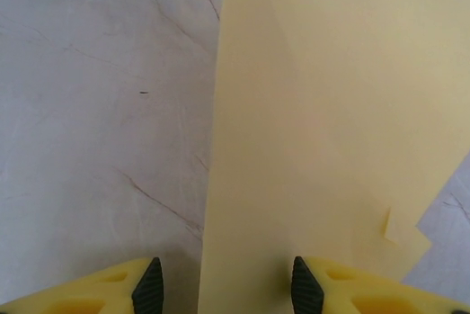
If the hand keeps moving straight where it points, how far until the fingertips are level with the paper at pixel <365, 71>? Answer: Roughly 0.057 meters.
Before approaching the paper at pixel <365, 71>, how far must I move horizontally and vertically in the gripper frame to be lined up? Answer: Right by 0.050 meters / up by 0.039 meters.
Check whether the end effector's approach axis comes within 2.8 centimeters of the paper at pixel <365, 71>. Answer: No
